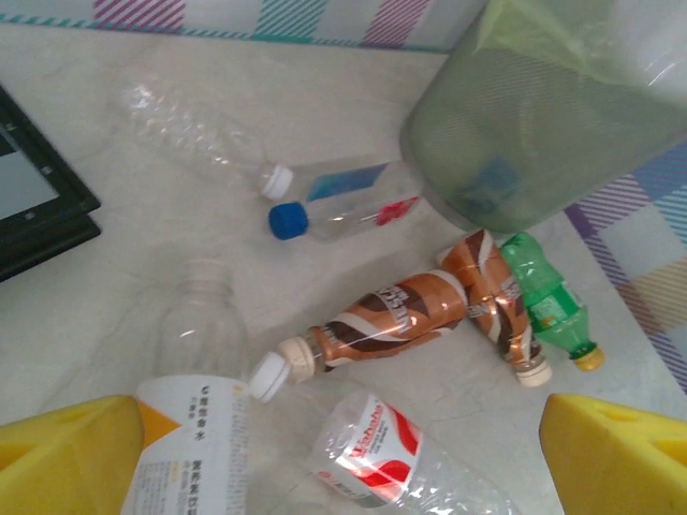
Measured from the camera, the closer of the red-and-white labelled bottle located at [370, 456] and the bin located at [546, 118] is the red-and-white labelled bottle.
The z-distance from the camera to point [43, 107] is 34.0 cm.
Measured point to point, the bin located at [546, 118] and the red-and-white labelled bottle located at [370, 456] are 31.5 cm apart.
As the crow flies, point [646, 106] to point [398, 244] is 23.8 cm.
When point [480, 284] and point [631, 401] are compared by camera distance, the farther is point [631, 401].
